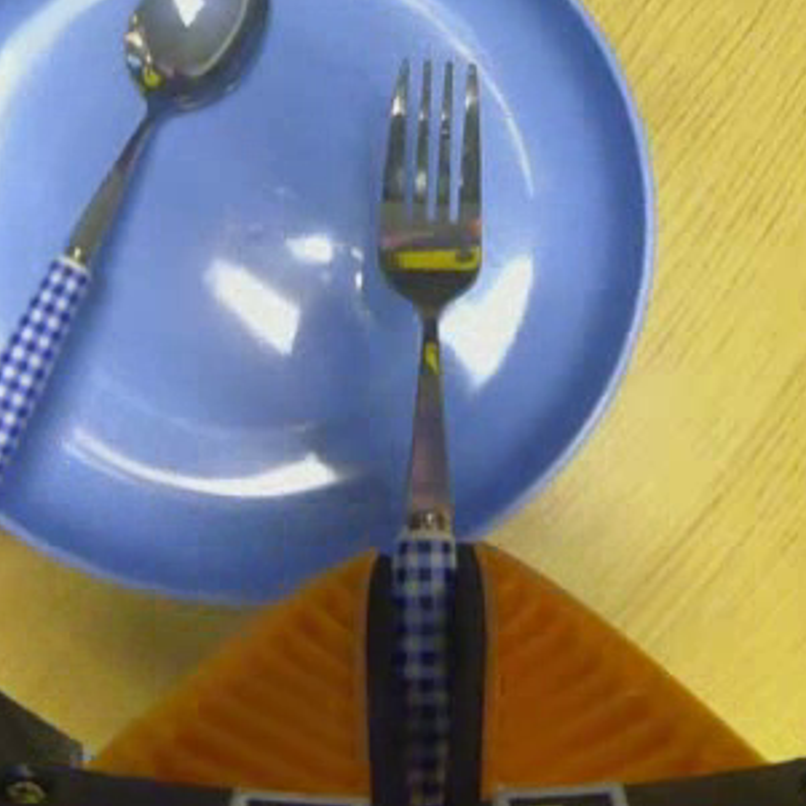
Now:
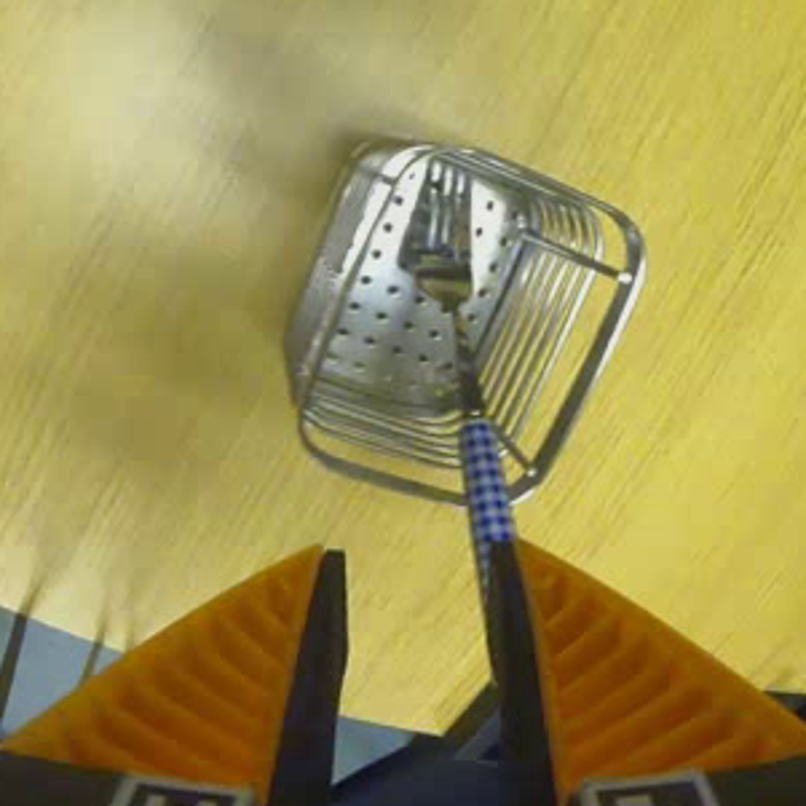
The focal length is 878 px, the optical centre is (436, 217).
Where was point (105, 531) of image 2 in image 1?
out of view
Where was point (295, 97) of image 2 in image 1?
out of view
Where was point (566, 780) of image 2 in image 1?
on the gripper
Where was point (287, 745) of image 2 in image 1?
on the gripper
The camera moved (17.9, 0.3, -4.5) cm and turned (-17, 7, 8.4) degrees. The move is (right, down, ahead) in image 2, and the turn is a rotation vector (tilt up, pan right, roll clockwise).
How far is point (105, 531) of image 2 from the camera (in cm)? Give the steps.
Match in image 1: out of view, so can't triangulate
Depth ≈ 30.8 cm
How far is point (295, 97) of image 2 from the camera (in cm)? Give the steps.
Match in image 1: out of view, so can't triangulate
Depth ≈ 31.2 cm
